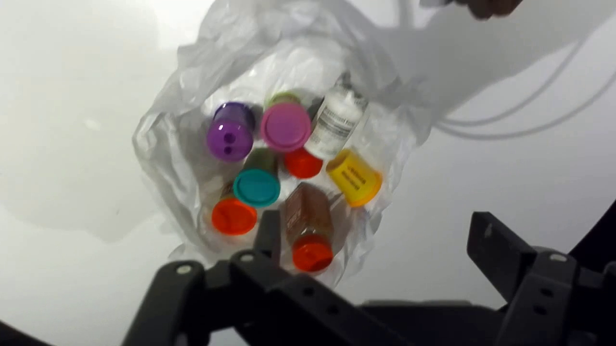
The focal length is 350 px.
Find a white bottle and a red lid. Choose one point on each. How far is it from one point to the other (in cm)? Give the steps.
White bottle: at (335, 122), depth ≈ 36.2 cm
Red lid: at (303, 163), depth ≈ 39.4 cm
Difference in the image plane ≈ 5.3 cm
Depth difference = 39.4 − 36.2 = 3.2 cm
Distance = √(difference in the image plane² + depth difference²) = √(5.3² + 3.2²) = 6.2 cm
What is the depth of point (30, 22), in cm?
33.2
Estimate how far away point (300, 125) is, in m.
0.353
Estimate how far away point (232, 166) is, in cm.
42.5
